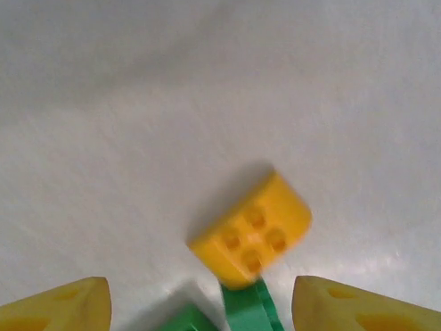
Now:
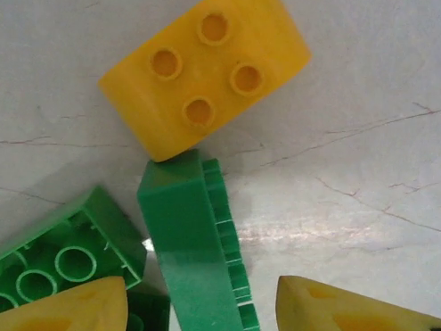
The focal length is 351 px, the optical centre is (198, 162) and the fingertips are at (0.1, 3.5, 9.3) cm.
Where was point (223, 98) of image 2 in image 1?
[266, 253]
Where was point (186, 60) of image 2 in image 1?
[243, 233]
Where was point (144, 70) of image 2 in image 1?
[219, 242]
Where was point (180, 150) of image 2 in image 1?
[245, 284]
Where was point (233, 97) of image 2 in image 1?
[271, 251]
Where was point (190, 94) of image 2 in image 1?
[247, 252]
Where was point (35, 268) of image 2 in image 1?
out of view
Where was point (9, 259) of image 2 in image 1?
out of view
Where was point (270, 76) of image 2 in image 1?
[289, 238]
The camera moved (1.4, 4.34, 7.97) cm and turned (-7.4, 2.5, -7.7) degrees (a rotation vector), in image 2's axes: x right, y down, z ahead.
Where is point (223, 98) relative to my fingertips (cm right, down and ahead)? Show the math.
Same point in image 1: (266, 253)
Lens distortion: small
Without the rotation = (266, 253) rotated by (7.4, -2.5, 7.7) degrees = (239, 213)
Shift in y = 213 - 98 = 115 px
Pixels from centre = 213 - 162 = 51 px
Depth = (focal length * move down - pixels from centre * move ahead) / shift = (351 * 4.34 - 51 * 7.97) / 115 = (1523.34 - 406.47) / 115 = 1116.87 / 115 = 9.7 cm
Right of the camera = (x - centre x) * depth / focal length = (223 - 198) * 9.7 / 351 = 0.7 cm
Down from the camera = (y - centre y) * depth / focal length = (98 - 162) * 9.7 / 351 = -1.8 cm
From the fingertips = (right, down, depth) - fingertips = (0.7, -1.8, 9.7) - (0.1, 3.5, 9.3) = (0.6, -5.3, 0.4) cm
Would closing now pinch that exact spot? no
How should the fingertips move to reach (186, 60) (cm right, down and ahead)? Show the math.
Same point in image 1: (243, 233)
Lens distortion: small
Without the rotation = (243, 233) rotated by (7.4, -2.5, 7.7) degrees = (220, 191)
Shift in y = 191 - 60 = 131 px
Pixels from centre = 191 - 162 = 29 px
Depth = (focal length * move down - pixels from centre * move ahead) / shift = (351 * 4.34 - 29 * 7.97) / 131 = (1523.34 - 231.13) / 131 = 1292.21 / 131 = 9.9 cm
Right of the camera = (x - centre x) * depth / focal length = (186 - 198) * 9.9 / 351 = -0.3 cm
Down from the camera = (y - centre y) * depth / focal length = (60 - 162) * 9.9 / 351 = -2.9 cm
From the fingertips = (right, down, depth) - fingertips = (-0.3, -2.9, 9.9) - (0.1, 3.5, 9.3) = (-0.4, -6.4, 0.6) cm
Would closing now pinch that exact spot? no
